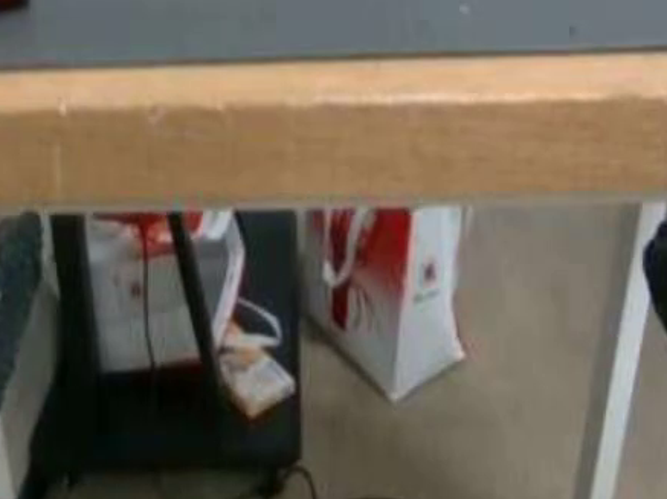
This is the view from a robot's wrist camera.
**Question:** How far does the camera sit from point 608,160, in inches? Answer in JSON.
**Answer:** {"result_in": 7.5}

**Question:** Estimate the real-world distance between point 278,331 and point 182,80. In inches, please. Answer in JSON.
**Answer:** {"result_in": 43.7}

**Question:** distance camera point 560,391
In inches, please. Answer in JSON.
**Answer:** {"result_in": 53.4}

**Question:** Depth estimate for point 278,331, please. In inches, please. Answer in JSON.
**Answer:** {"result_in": 51.0}

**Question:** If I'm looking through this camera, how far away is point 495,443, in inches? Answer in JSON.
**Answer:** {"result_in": 49.2}

